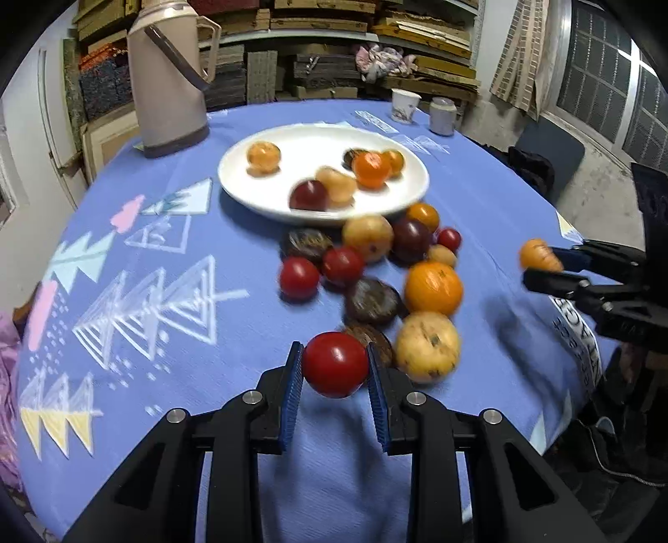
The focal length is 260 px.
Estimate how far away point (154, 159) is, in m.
0.375
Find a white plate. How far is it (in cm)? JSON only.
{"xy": [307, 148], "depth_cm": 35.5}
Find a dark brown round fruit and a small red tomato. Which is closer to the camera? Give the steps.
Dark brown round fruit: pixel (372, 302), depth ~ 17.5 cm
Small red tomato: pixel (335, 362), depth ~ 10.4 cm
Compare the depths: 10.4 < 17.5
Answer: small red tomato
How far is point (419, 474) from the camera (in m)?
0.047
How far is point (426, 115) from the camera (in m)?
0.626
